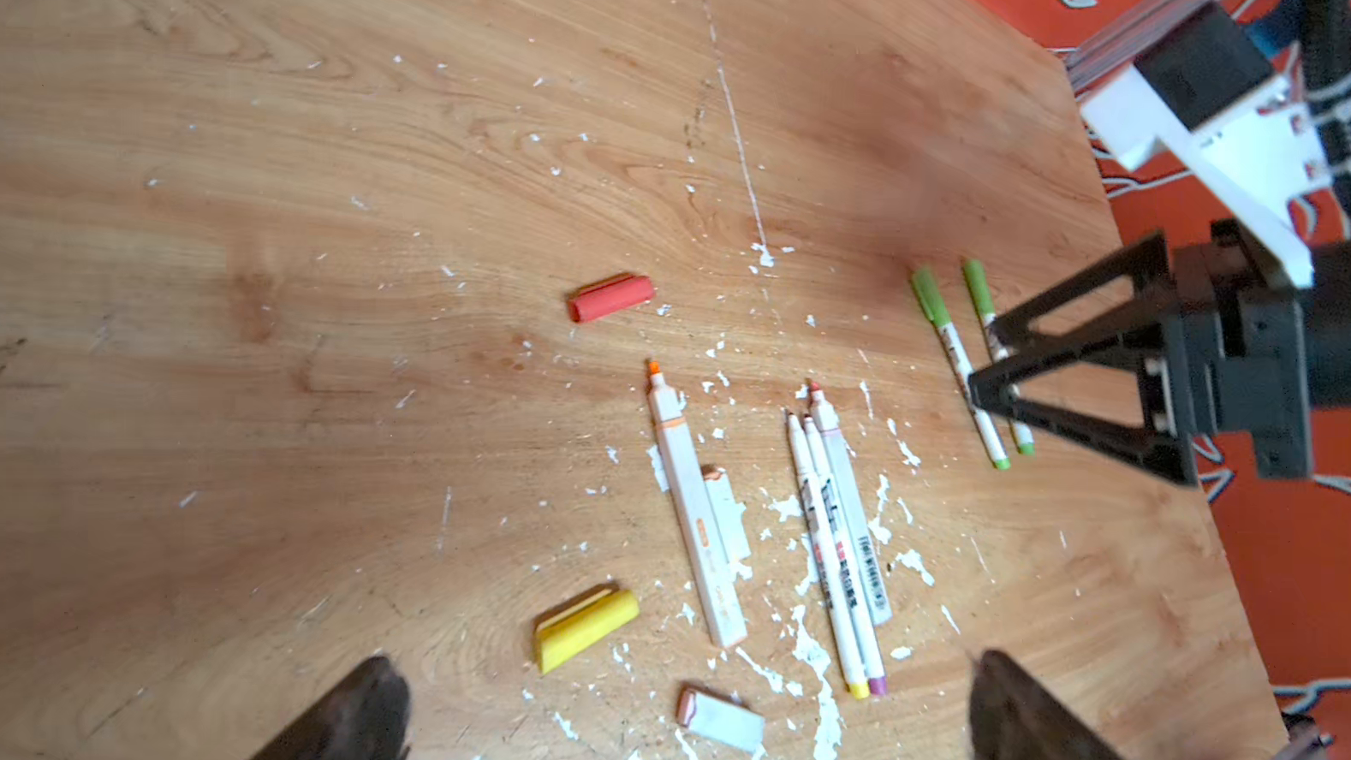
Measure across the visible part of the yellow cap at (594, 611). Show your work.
Physical span ≈ 4.2 cm
Endpoints: (533, 652), (630, 589)
Span in the image = √((630 - 533)² + (652 - 589)²) = 116 px
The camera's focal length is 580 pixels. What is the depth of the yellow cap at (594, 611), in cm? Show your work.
Distance from the camera = focal length × physical span / span in the image = 580 × 4.2 / 116 = 21.0 cm
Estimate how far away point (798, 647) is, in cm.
27.4
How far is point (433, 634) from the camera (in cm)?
19.8
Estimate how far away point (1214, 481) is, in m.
0.633
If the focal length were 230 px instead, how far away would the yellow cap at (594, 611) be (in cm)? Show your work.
Distance from the camera = focal length × physical span / span in the image = 230 × 4.2 / 116 = 8.3 cm
